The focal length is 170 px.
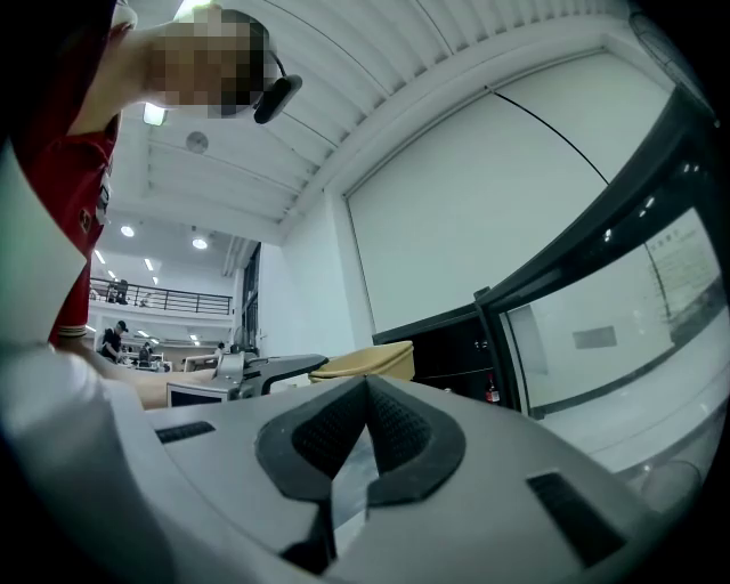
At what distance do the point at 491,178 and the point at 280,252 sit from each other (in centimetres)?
270.5

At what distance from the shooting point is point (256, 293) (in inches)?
165.25

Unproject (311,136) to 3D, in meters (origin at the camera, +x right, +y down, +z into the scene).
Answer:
(-0.555, -1.579, 1.382)

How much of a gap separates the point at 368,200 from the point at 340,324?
120.6 centimetres

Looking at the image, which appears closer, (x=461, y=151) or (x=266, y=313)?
(x=461, y=151)

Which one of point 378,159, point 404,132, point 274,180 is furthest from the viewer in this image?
point 274,180

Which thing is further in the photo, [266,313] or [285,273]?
[266,313]

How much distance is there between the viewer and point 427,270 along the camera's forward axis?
1.12 metres

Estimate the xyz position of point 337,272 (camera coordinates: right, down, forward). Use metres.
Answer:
(-0.240, -0.145, 1.410)

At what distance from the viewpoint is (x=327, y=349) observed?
1383mm

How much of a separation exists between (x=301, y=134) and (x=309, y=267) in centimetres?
141.2

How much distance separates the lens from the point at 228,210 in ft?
6.09

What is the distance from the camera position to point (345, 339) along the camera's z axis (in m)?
1.25

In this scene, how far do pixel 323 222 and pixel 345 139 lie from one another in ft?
3.15

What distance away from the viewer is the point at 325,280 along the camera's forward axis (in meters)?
1.51

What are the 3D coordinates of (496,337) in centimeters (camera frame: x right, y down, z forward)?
(25.8, 9.4, 28.5)

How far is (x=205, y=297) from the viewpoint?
5.38 meters

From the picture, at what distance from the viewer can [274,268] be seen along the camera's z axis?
2.56m

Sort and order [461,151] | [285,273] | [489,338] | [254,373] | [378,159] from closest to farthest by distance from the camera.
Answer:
1. [254,373]
2. [489,338]
3. [461,151]
4. [378,159]
5. [285,273]

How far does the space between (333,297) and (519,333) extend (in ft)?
4.19

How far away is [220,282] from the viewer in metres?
6.02

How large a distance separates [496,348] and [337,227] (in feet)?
5.00

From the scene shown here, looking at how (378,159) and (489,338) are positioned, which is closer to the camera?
(489,338)
